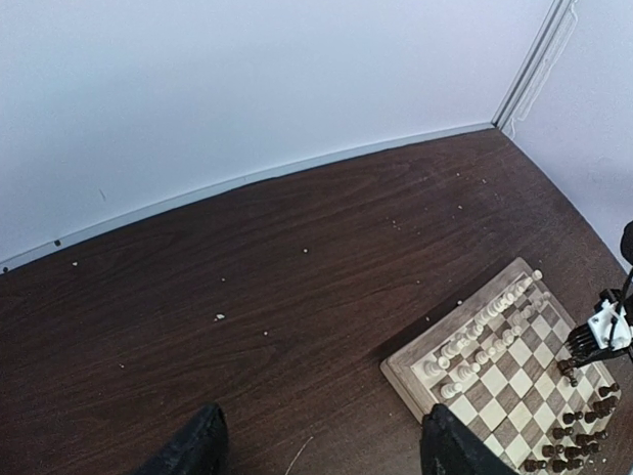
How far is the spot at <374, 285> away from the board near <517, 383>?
about 22.3 cm
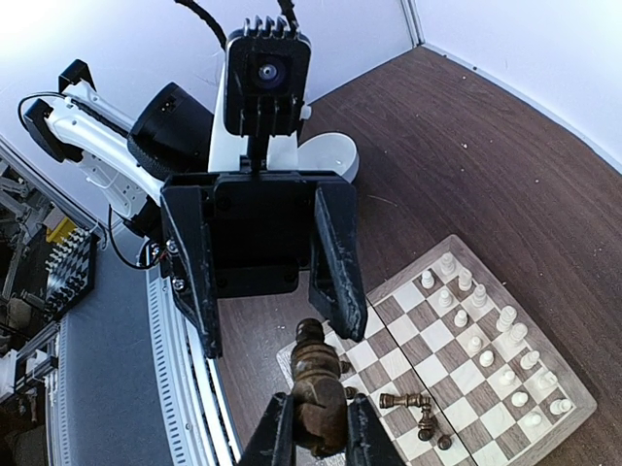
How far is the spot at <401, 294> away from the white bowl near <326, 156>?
about 27.6 cm
